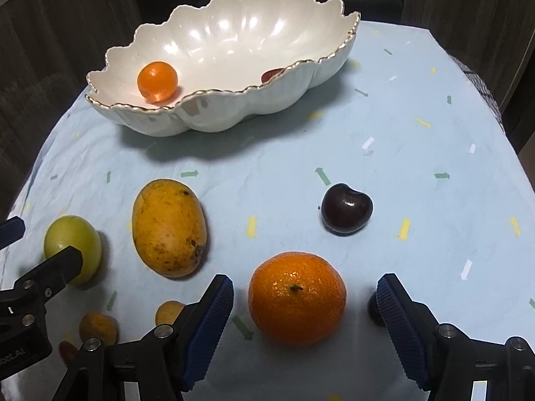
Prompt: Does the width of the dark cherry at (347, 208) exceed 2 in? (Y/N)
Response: N

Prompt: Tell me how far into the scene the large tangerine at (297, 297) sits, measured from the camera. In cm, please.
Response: 10.8 cm

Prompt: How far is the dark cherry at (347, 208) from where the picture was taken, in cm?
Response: 14.7 cm

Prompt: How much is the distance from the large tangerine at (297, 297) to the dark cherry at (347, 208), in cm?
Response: 6.1 cm

